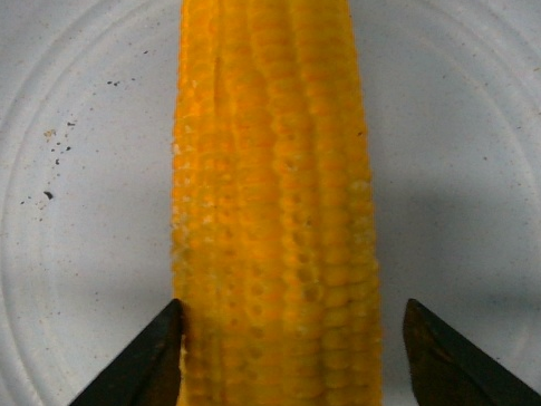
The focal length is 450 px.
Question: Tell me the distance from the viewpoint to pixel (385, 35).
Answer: Somewhere near 13.1 centimeters.

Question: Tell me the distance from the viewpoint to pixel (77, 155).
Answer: Somewhere near 13.7 centimeters.

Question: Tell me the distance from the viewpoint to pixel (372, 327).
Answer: Somewhere near 9.5 centimeters.

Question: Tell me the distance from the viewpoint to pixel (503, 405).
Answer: Somewhere near 7.0 centimeters.

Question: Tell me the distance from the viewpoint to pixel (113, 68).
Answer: Somewhere near 13.5 centimeters.

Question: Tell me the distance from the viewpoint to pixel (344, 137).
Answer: Somewhere near 9.2 centimeters.

